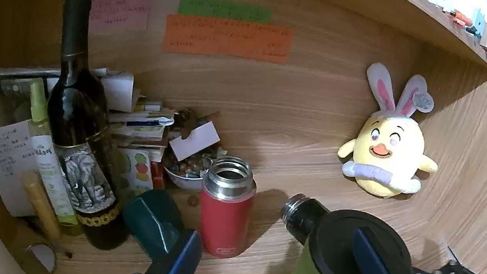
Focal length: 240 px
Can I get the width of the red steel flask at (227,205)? ~57 mm
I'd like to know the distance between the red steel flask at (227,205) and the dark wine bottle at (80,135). ~169 mm
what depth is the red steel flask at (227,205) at ~241 mm
